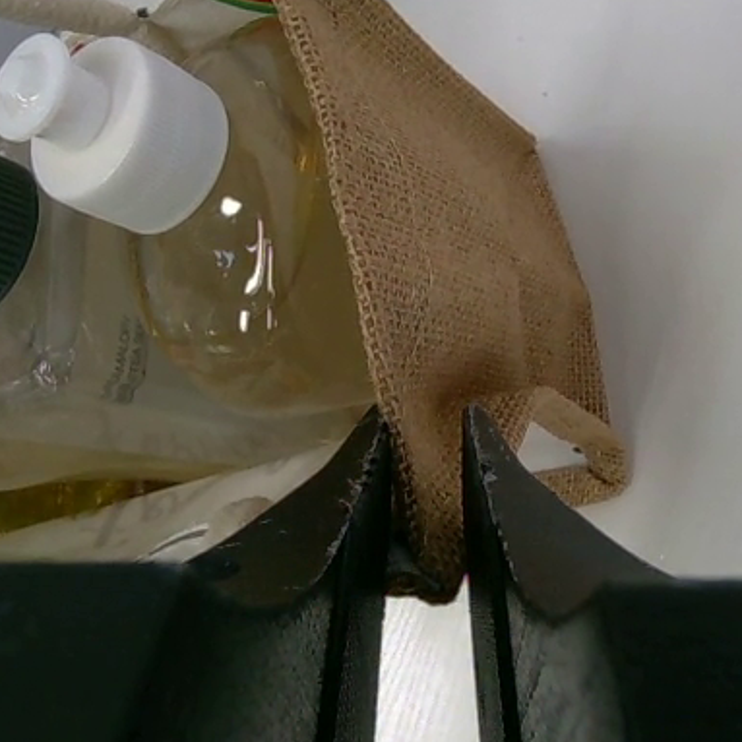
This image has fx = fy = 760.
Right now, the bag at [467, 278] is 1.4 in from the gripper tips.
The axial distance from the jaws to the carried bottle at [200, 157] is 1.2 in.
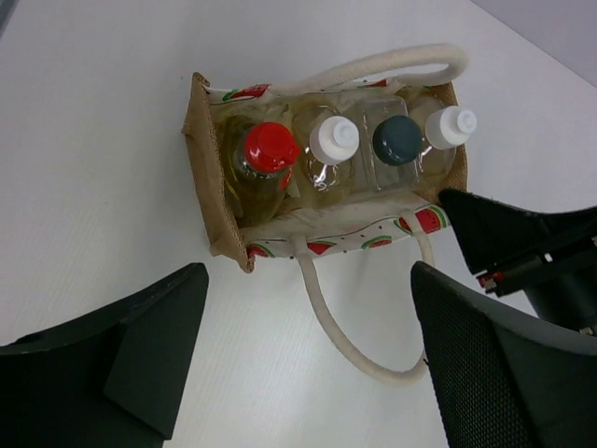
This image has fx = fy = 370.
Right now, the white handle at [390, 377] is 5.4 in from the gripper tips.
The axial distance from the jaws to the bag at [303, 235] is 3.9 in.
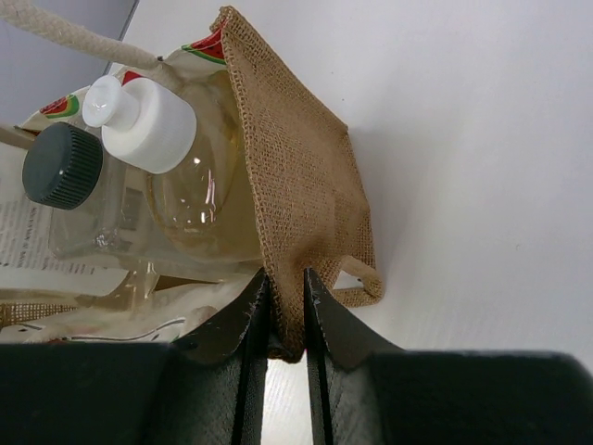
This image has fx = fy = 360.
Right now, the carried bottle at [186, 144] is 2.5 in from the gripper tips.
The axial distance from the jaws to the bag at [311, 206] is 1.2 in.
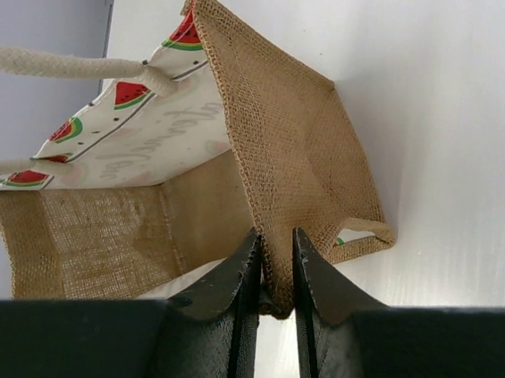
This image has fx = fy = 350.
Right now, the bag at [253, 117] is 2.0 in from the gripper tips.
